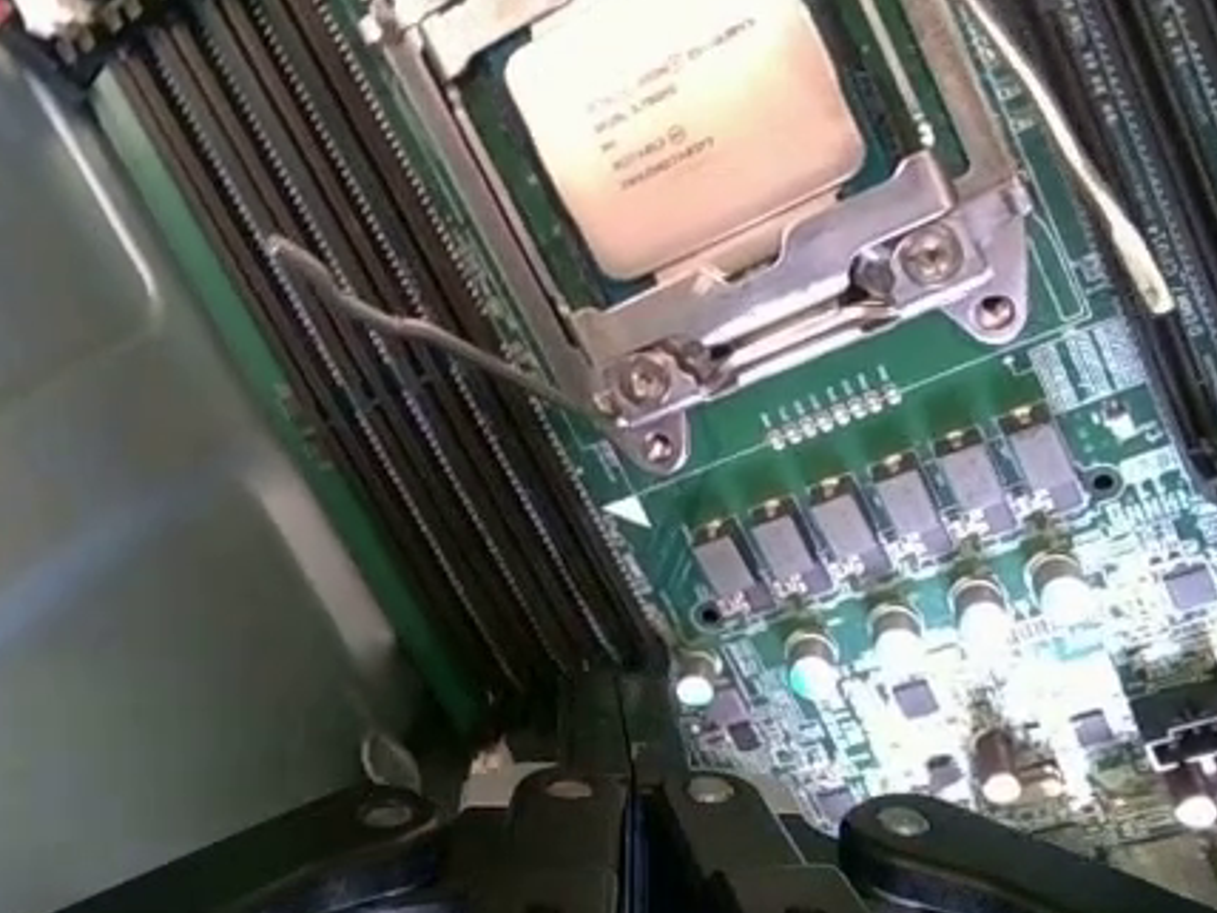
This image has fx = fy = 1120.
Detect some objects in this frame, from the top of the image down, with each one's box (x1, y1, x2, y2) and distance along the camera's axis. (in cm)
black RAM slot: [114, 54, 526, 700], 19.8 cm
cylindrical capacitor: [1026, 552, 1098, 623], 17.0 cm
cylindrical capacitor: [950, 577, 1015, 654], 17.6 cm
cylindrical capacitor: [870, 603, 921, 668], 17.8 cm
cylindrical capacitor: [785, 631, 839, 703], 18.4 cm
cylindrical capacitor: [671, 648, 722, 711], 19.1 cm
cylindrical capacitor: [970, 728, 1024, 808], 18.1 cm

